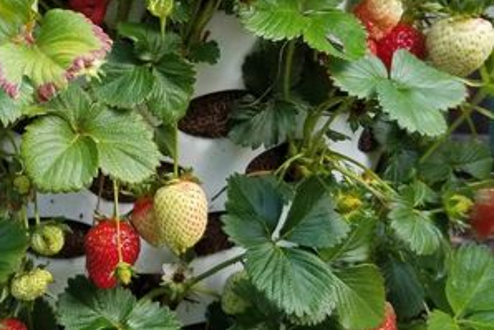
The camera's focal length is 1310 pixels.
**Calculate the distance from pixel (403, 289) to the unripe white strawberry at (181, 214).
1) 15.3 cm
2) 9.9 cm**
1

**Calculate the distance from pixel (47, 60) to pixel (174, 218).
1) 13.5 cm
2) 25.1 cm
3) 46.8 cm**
1

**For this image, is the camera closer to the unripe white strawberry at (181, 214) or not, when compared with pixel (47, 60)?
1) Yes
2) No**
2

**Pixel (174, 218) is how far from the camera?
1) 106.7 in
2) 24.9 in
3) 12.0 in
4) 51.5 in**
2

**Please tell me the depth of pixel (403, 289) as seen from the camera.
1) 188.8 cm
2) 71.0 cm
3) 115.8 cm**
2

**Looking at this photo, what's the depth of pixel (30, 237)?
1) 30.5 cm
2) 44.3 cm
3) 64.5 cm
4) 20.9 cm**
3

